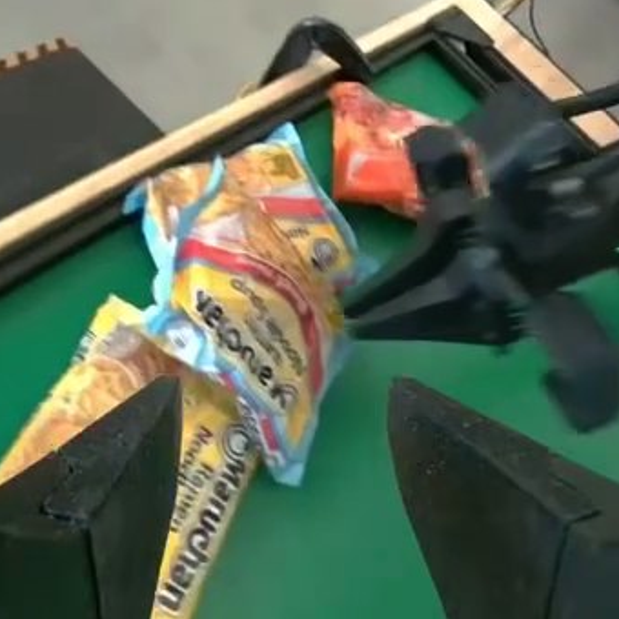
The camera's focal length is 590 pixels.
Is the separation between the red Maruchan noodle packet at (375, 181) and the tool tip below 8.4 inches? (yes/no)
no
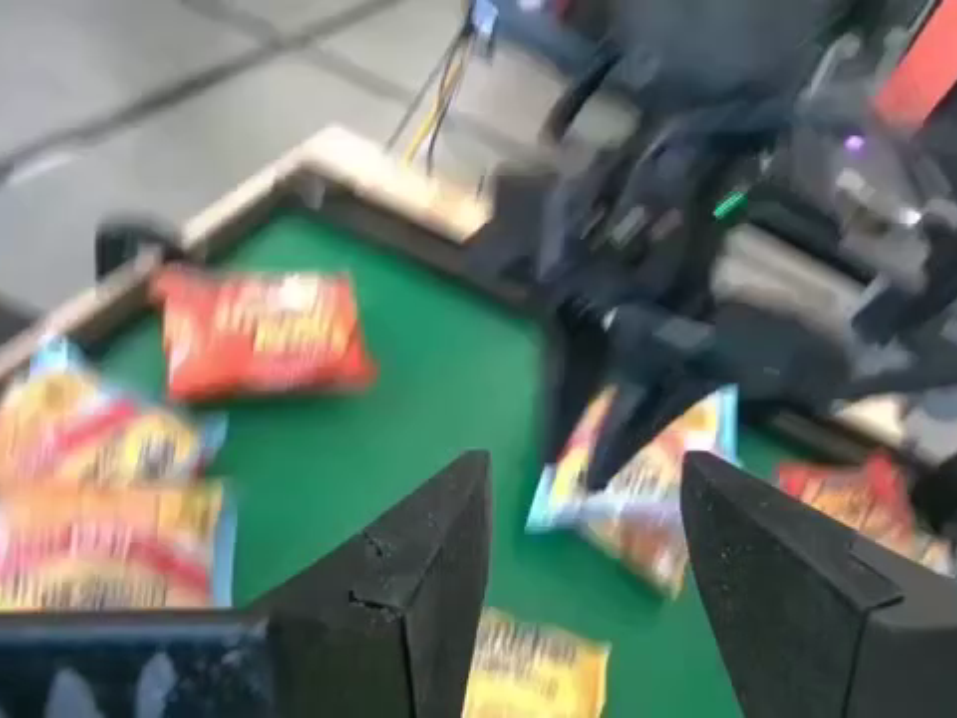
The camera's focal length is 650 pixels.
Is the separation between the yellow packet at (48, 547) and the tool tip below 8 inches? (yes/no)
no
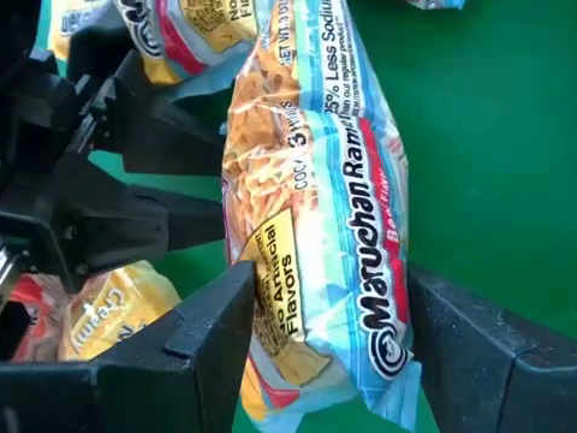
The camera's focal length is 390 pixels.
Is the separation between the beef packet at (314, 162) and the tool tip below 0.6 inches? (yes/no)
no
